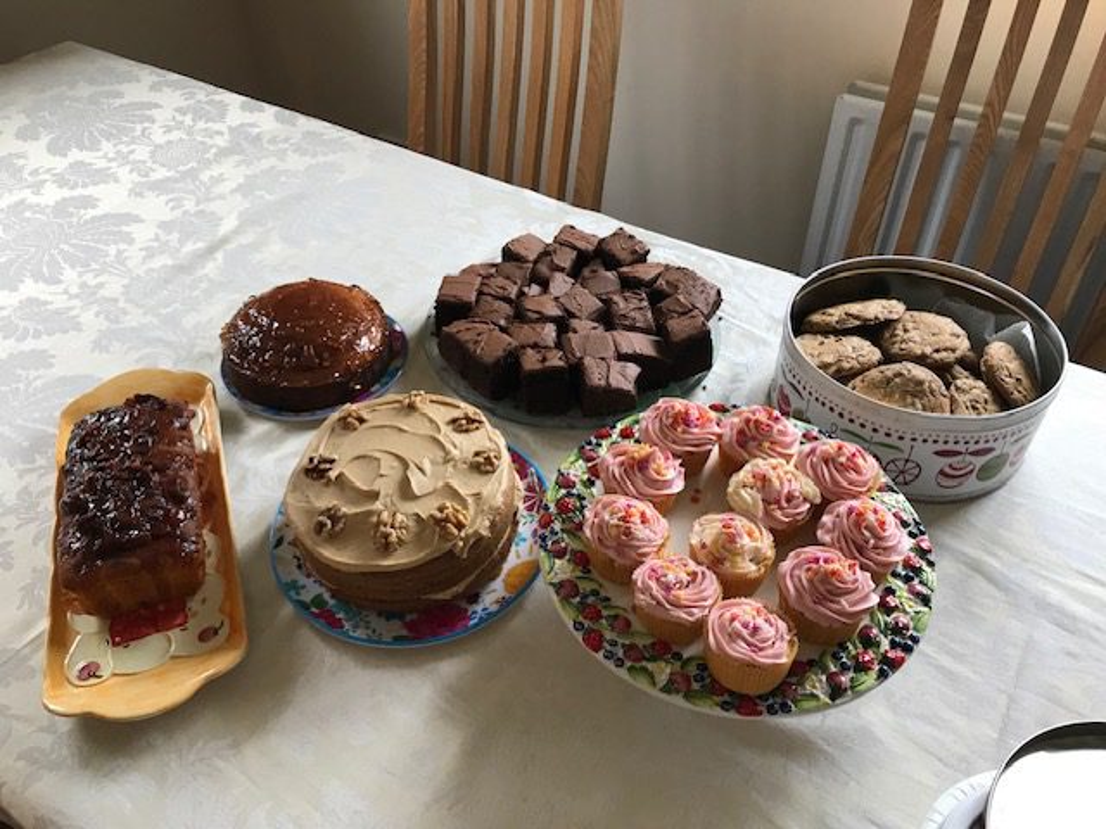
> The blue rimmed plate at (422, 619) width?
0.20 metres
> Could you tell me the width of the ceramic serving dish at (218, 582)?
0.15 metres
> Tell me how wide the berry patterned serving plate at (686, 665) is.
0.30 metres
> Give your best guess for how wide the cookie tin is.
0.24 metres
